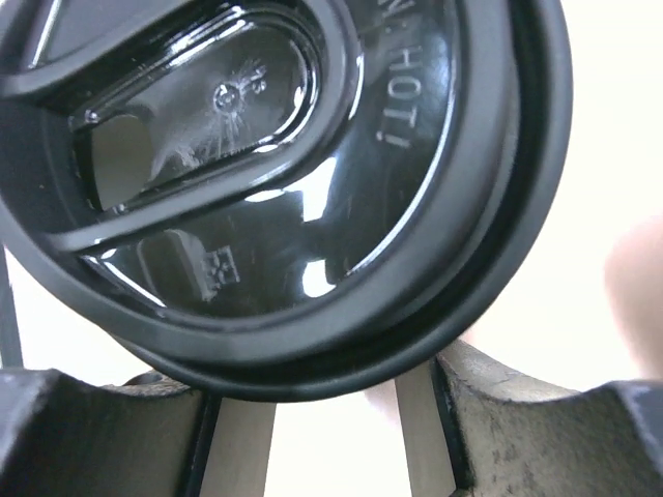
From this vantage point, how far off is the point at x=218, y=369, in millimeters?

Depth: 70 millimeters.

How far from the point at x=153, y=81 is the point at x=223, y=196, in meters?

Roughly 0.029 meters.

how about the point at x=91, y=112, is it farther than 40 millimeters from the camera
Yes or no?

yes

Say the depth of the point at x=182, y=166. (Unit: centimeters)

Roughly 7.4 centimeters.

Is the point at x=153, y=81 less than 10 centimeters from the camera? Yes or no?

yes

